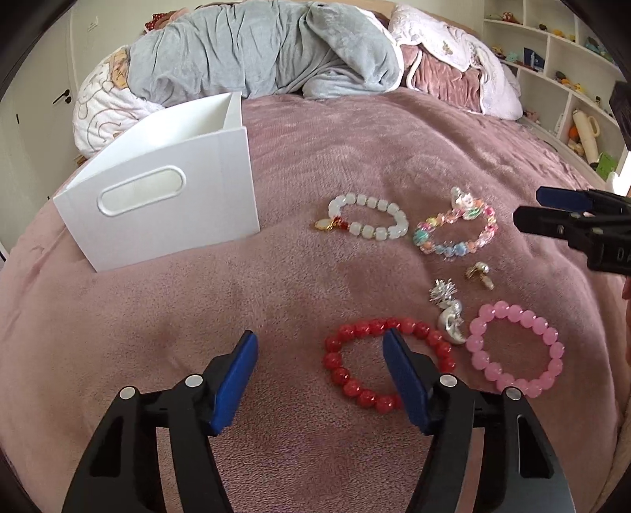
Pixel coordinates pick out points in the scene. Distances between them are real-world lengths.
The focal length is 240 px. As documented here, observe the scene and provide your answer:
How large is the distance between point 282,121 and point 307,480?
0.504 metres

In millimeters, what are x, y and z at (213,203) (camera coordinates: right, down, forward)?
(-83, -55, 176)

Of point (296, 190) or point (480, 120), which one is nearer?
point (296, 190)

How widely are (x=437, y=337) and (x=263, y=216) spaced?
0.587 feet

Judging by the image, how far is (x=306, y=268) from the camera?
0.557 feet

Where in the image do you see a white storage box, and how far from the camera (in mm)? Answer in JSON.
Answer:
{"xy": [166, 190], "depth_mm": 153}

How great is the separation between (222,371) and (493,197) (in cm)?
28.6

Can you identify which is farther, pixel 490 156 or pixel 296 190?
pixel 490 156

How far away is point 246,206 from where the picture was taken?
0.189 m

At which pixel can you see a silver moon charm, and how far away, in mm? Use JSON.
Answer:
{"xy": [450, 316], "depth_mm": 136}

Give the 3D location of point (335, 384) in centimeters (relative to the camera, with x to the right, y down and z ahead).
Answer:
(0.9, 5.9, 11.9)

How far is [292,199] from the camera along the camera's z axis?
227 millimetres

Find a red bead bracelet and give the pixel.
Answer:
(344, 373)

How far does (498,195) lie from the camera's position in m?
0.209

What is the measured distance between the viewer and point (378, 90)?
508mm

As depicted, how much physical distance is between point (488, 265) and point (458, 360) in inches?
3.23

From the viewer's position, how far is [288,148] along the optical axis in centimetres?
30.7

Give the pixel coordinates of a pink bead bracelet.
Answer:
(517, 351)

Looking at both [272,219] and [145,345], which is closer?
[145,345]

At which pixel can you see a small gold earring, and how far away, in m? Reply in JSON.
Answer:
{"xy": [479, 272], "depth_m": 0.151}

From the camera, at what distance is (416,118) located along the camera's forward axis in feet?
1.213

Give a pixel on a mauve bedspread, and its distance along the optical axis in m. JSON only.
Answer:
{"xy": [355, 150], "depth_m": 0.276}

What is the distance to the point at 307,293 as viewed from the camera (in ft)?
0.514
